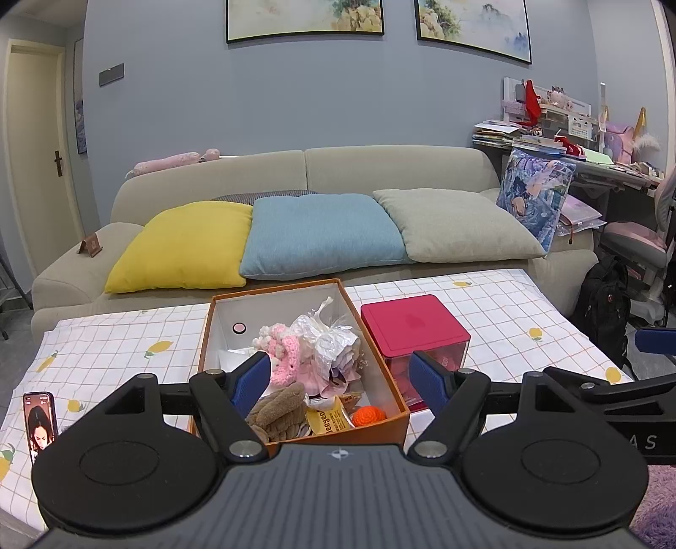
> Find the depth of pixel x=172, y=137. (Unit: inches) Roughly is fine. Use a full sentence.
Pixel x=172, y=137 lies at roughly 51 in from the camera.
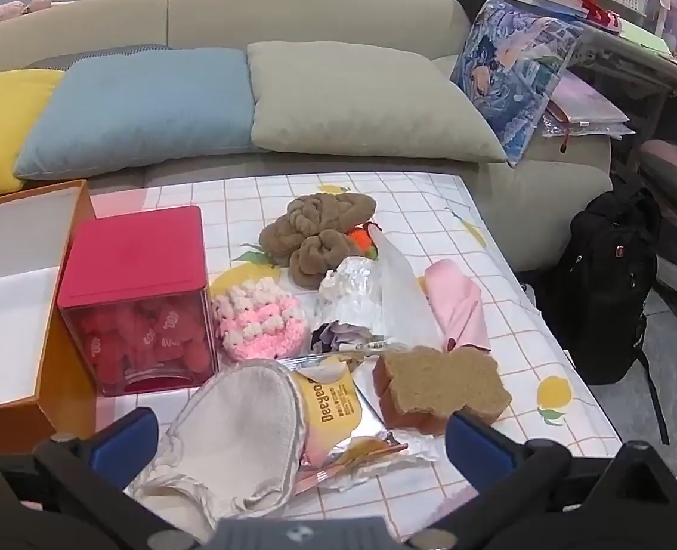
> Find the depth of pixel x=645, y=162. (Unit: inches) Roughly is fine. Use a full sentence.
Pixel x=645, y=162 lies at roughly 46 in from the camera.
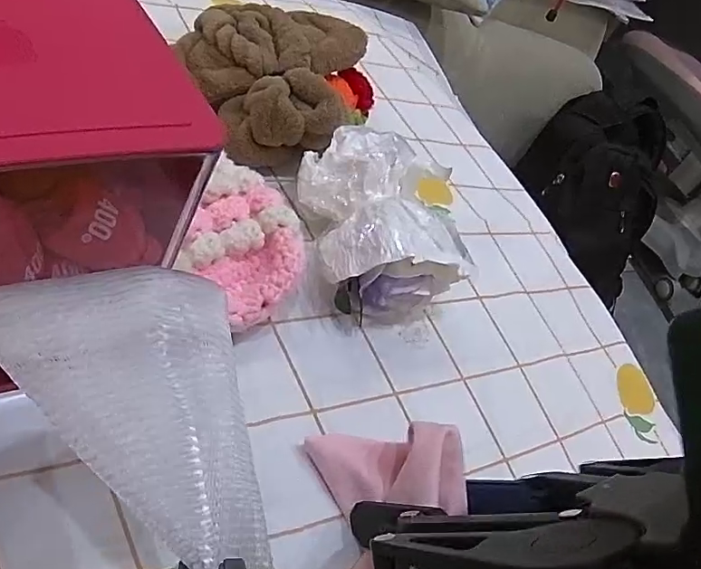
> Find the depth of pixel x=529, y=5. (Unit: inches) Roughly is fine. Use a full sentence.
Pixel x=529, y=5 lies at roughly 34 in from the camera.
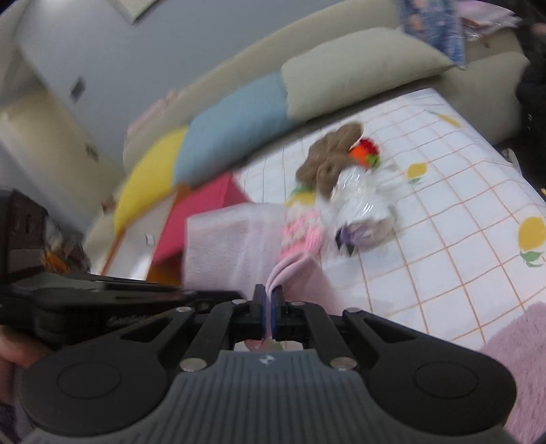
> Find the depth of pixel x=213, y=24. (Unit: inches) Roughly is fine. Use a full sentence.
Pixel x=213, y=24 lies at roughly 41 in from the camera.
